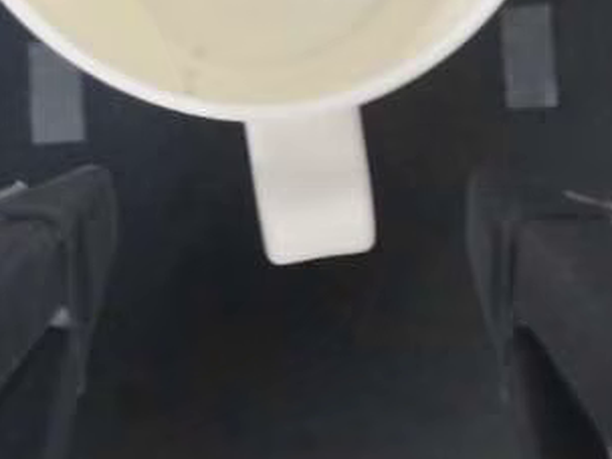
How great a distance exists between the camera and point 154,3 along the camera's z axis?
0.242 meters

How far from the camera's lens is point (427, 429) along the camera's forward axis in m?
0.254

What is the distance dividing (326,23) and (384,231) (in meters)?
0.042

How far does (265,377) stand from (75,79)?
0.068 metres

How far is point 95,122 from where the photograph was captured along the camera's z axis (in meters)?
0.246

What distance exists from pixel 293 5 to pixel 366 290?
2.23 inches

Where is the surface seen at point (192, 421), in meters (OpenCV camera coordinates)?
(-0.022, 0.038, 0.252)

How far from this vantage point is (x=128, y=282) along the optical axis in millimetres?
250

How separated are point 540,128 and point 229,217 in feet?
0.206

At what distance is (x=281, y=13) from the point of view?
24.3 centimetres

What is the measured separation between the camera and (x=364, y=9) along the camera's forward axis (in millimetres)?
243

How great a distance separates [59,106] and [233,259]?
0.146 feet

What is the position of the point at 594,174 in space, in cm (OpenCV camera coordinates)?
(5.6, -1.1, 25.1)

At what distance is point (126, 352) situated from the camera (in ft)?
0.822

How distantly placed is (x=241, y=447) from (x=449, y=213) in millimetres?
61

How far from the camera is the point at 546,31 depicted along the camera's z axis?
249 millimetres

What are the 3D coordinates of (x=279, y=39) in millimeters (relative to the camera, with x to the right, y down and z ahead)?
(-5, -36, 243)

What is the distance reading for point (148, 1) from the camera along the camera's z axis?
9.50 inches
